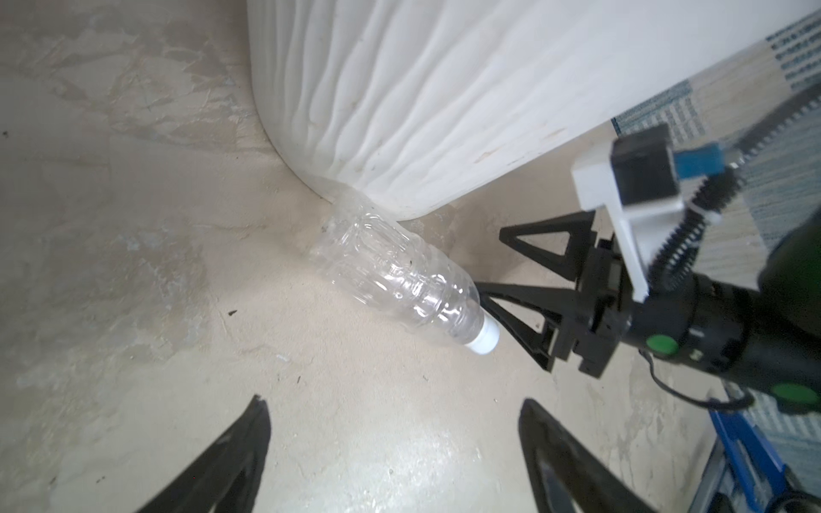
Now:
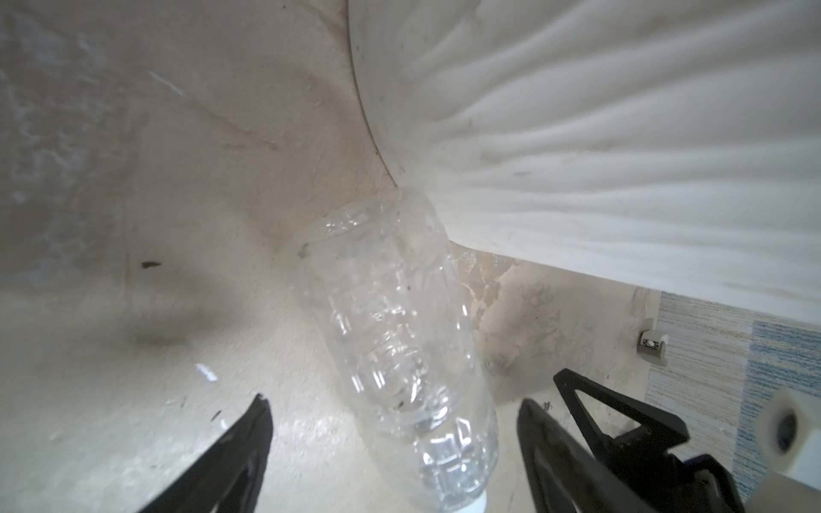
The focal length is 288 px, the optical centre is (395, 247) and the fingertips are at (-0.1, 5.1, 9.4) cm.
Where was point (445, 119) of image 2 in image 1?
[332, 164]
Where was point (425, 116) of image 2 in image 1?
[325, 167]
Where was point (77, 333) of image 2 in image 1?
[215, 359]
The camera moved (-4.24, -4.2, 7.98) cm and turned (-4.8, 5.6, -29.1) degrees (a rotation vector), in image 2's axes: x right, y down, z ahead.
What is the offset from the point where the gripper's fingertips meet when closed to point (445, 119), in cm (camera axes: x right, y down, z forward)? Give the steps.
Match in image 1: (332, 164)
Lens distortion: small
Corrected for the turn = (332, 164) rotated by (4.8, -5.6, 29.1) degrees = (358, 108)
Parallax in x = 358 - 445 = -87 px
Pixels from centre = 358 - 395 = -37 px
Depth = (focal length · move right - pixels from centre · move ahead) / parallax = (288 · (-4.24) - (-37) · 7.98) / (-87) = (-1221.12 - (-295.26)) / (-87) = -925.86 / (-87) = 10.6 cm
Right of the camera ≈ 1.9 cm
Down from the camera ≈ -4.4 cm
From the fingertips = (right, down, depth) - fingertips = (1.9, -4.4, 10.6) - (-0.1, 5.1, 9.4) = (2.0, -9.5, 1.2) cm
Between the fingers? no
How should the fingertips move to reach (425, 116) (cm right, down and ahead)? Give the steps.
Match in image 1: (325, 167)
Lens distortion: small
Corrected for the turn = (325, 167) rotated by (4.8, -5.6, 29.1) degrees = (350, 106)
Parallax in x = 350 - 425 = -75 px
Pixels from centre = 350 - 395 = -45 px
Depth = (focal length · move right - pixels from centre · move ahead) / parallax = (288 · (-4.24) - (-45) · 7.98) / (-75) = (-1221.12 - (-359.1)) / (-75) = -862.02 / (-75) = 11.5 cm
Right of the camera ≈ 1.2 cm
Down from the camera ≈ -4.9 cm
From the fingertips = (right, down, depth) - fingertips = (1.2, -4.9, 11.5) - (-0.1, 5.1, 9.4) = (1.3, -10.0, 2.1) cm
Between the fingers? no
